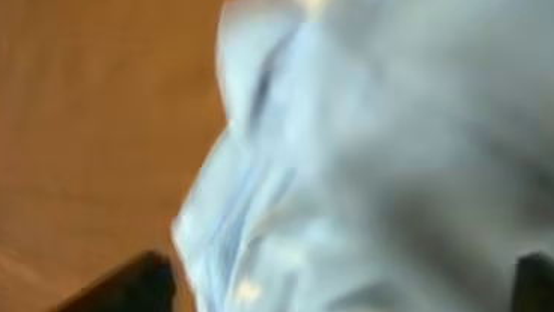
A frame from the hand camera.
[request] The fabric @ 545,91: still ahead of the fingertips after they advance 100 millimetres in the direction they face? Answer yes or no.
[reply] No.
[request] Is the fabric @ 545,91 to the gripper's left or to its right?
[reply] Right.
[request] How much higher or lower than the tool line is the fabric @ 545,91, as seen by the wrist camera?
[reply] 15 millimetres up.
